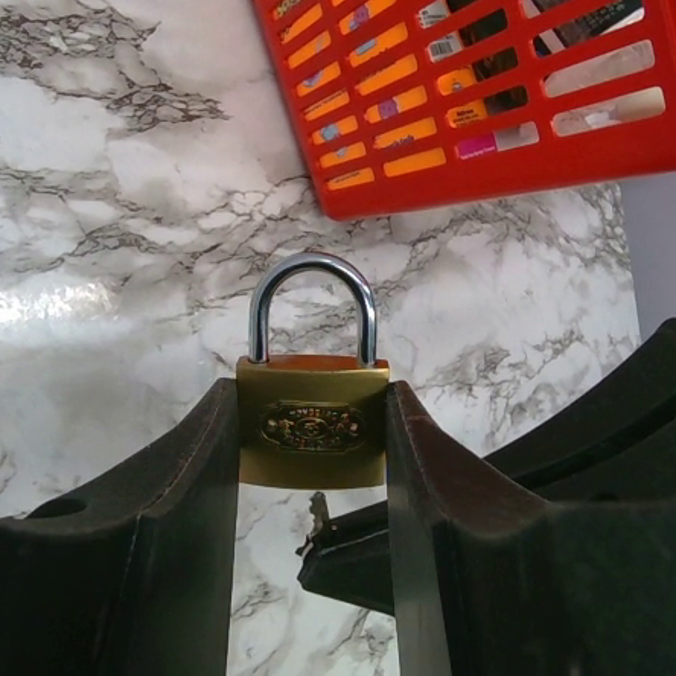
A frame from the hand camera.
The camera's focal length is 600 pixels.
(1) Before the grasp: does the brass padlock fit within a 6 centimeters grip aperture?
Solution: yes
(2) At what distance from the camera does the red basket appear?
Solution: The red basket has a depth from the camera of 29.8 centimeters.
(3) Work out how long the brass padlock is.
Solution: At full length, the brass padlock measures close to 5.8 centimeters.
